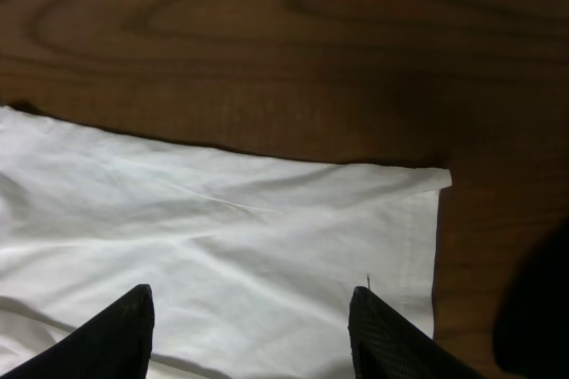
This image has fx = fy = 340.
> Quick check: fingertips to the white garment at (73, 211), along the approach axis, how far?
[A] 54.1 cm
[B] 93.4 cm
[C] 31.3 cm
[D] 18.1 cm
D
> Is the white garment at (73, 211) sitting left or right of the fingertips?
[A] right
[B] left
B
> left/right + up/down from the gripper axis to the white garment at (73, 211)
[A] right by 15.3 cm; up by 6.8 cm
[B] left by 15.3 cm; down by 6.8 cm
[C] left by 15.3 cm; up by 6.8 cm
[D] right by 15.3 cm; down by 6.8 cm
B
